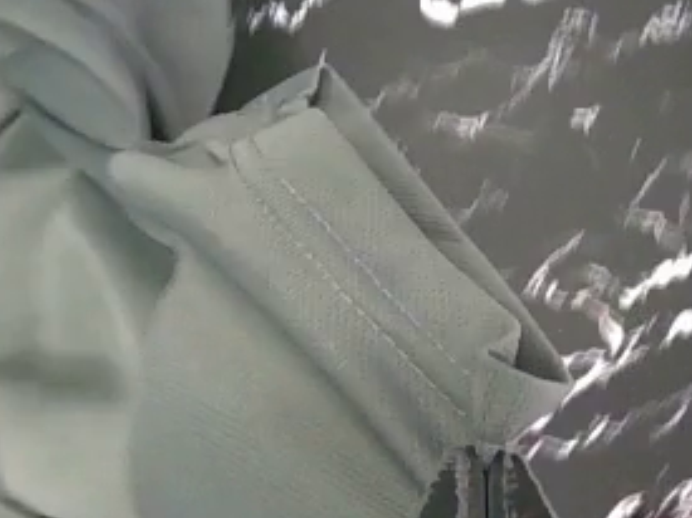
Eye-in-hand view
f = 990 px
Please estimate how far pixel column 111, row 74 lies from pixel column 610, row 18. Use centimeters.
Best guess: 25.8 centimeters.

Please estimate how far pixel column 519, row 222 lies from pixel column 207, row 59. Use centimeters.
Best guess: 17.7 centimeters.

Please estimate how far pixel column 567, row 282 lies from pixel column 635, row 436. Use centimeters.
Best guess: 10.4 centimeters.

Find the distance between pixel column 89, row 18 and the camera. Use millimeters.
Maybe 393 millimeters.

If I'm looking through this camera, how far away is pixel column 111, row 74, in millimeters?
386 millimeters or so.

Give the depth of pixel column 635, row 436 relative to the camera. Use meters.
It's 0.542 meters away.

